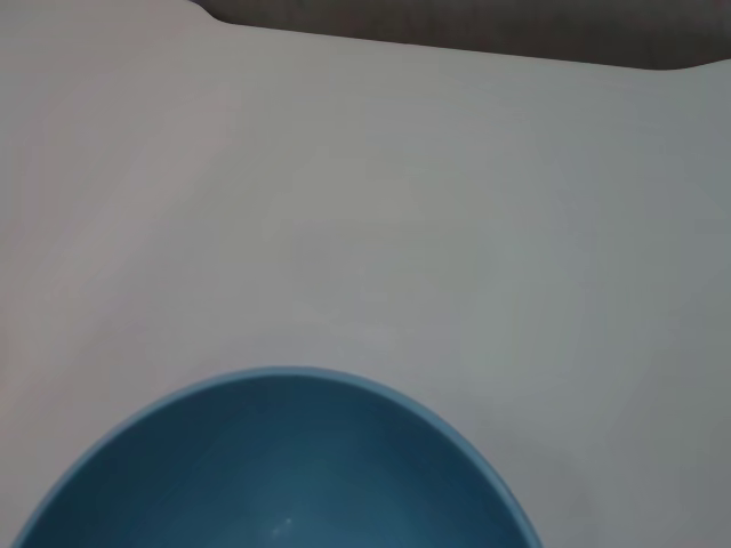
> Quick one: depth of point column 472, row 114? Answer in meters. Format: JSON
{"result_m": 0.415}
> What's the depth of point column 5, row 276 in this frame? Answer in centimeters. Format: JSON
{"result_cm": 39.1}
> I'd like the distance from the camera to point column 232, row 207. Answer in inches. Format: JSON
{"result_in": 15.6}
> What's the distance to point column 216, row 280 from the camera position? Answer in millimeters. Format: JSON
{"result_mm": 364}
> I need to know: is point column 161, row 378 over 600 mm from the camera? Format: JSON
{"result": false}
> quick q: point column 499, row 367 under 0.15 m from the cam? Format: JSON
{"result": false}
